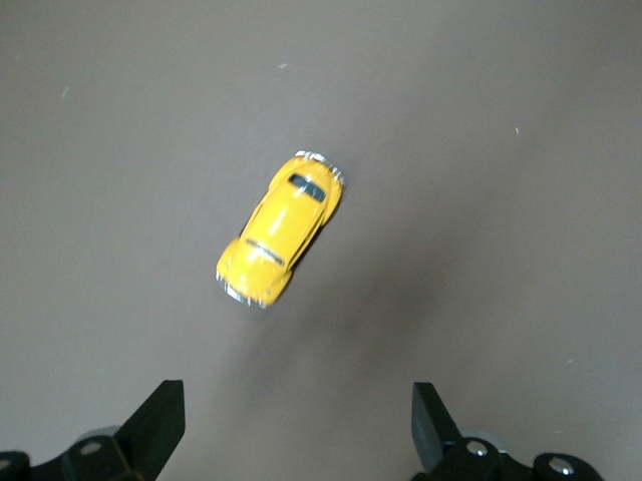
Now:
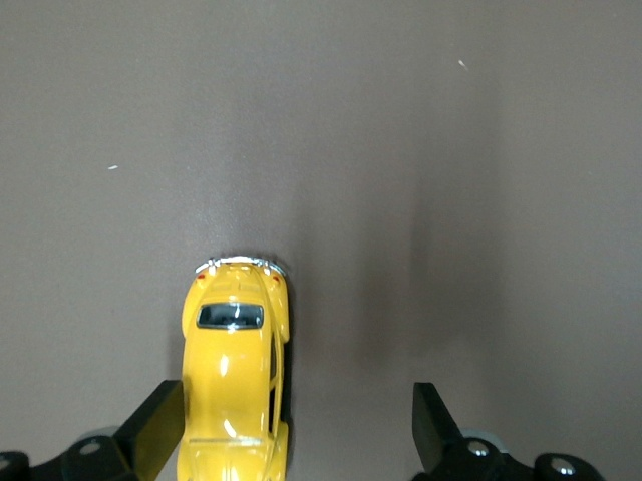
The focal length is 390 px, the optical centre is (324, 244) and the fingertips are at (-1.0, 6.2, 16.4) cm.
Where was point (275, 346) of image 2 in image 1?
[317, 224]
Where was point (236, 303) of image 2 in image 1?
[311, 180]
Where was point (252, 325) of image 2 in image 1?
[314, 199]
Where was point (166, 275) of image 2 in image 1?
[275, 144]
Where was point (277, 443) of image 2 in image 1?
[283, 276]
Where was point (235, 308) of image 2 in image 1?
[311, 184]
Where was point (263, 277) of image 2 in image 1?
[332, 179]
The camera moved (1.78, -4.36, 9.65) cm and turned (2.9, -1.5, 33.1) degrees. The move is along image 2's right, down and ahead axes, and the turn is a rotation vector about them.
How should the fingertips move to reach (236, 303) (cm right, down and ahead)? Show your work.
In image 1: (311, 180)
Lens distortion: small
With the camera's turn undone = (311, 180) rotated by (-2.9, 1.5, -33.1) degrees = (294, 214)
Disparity in y = 214 - 303 = -89 px
Pixels from centre = 214 - 244 = -30 px
Depth = (focal length * move down - pixels from centre * move ahead) / disparity = (390 * (-4.36) - (-30) * 9.65) / (-89) = (-1700.4 - (-289.5)) / (-89) = -1410.9 / (-89) = 15.9 cm
Right of the camera = (x - centre x) * depth / focal length = (236 - 324) * 15.9 / 390 = -3.6 cm
Down from the camera = (y - centre y) * depth / focal length = (303 - 244) * 15.9 / 390 = 2.4 cm
From the fingertips = (right, down, depth) - fingertips = (-3.6, 2.4, 15.9) - (-1.0, 6.2, 16.4) = (-2.6, -3.8, -0.5) cm
If I closed now, would that point be between the fingertips? no
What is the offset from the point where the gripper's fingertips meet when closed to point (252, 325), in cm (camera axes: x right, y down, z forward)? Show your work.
In image 1: (314, 199)
Lens distortion: small
With the camera's turn undone = (314, 199) rotated by (-2.9, 1.5, -33.1) degrees = (306, 228)
Disparity in y = 228 - 325 = -97 px
Pixels from centre = 228 - 244 = -16 px
Depth = (focal length * move down - pixels from centre * move ahead) / disparity = (390 * (-4.36) - (-16) * 9.65) / (-97) = (-1700.4 - (-154.4)) / (-97) = -1546 / (-97) = 15.9 cm
Right of the camera = (x - centre x) * depth / focal length = (252 - 324) * 15.9 / 390 = -2.9 cm
Down from the camera = (y - centre y) * depth / focal length = (325 - 244) * 15.9 / 390 = 3.3 cm
From the fingertips = (right, down, depth) - fingertips = (-2.9, 3.3, 15.9) - (-1.0, 6.2, 16.4) = (-1.9, -2.9, -0.5) cm
If I closed now, would that point be between the fingertips? no
